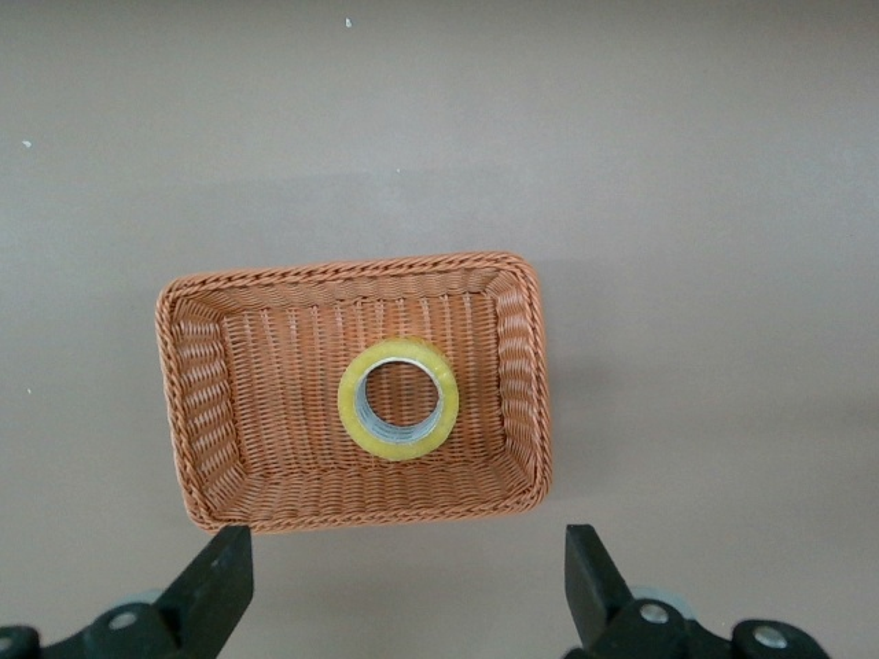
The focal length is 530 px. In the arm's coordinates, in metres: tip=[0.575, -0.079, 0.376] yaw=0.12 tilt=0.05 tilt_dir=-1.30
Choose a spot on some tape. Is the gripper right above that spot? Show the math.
Tape: pixel (386, 440)
Where the gripper would land: (429, 356)
Error right in the picture ≈ -0.042 m
Error up in the picture ≈ -0.078 m
Picture right, in the arm's axes = (cos(yaw), sin(yaw)) = (cos(0.12), sin(0.12)) = (0.993, 0.120)
Picture up, in the arm's axes = (-sin(yaw), cos(yaw)) = (-0.120, 0.993)
Move = error right · picture right + error up · picture up = -0.042 · (0.993, 0.120) + (-0.078) · (-0.120, 0.993) = (-0.032, -0.082) m
New position = tip + move = (0.575, -0.079) + (-0.032, -0.082) = (0.543, -0.161) m
Length of the move = √((-0.032)² + (-0.082)²) = 0.088 m
Lined up (within 0.02 m)? 0.088 ≥ 0.02, so no
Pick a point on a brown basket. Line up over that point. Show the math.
Brown basket: pixel (257, 343)
Where the gripper would land: (429, 356)
Error right in the picture ≈ -0.171 m
Error up in the picture ≈ 0.008 m
Picture right, in the arm's axes = (cos(yaw), sin(yaw)) = (cos(0.12), sin(0.12)) = (0.993, 0.120)
Picture up, in the arm's axes = (-sin(yaw), cos(yaw)) = (-0.120, 0.993)
Move = error right · picture right + error up · picture up = -0.171 · (0.993, 0.120) + 0.008 · (-0.120, 0.993) = (-0.171, -0.013) m
New position = tip + move = (0.575, -0.079) + (-0.171, -0.013) = (0.404, -0.092) m
Length of the move = √((-0.171)² + (-0.013)²) = 0.171 m
Lined up already (within 0.02 m)? 0.171 ≥ 0.02, so no
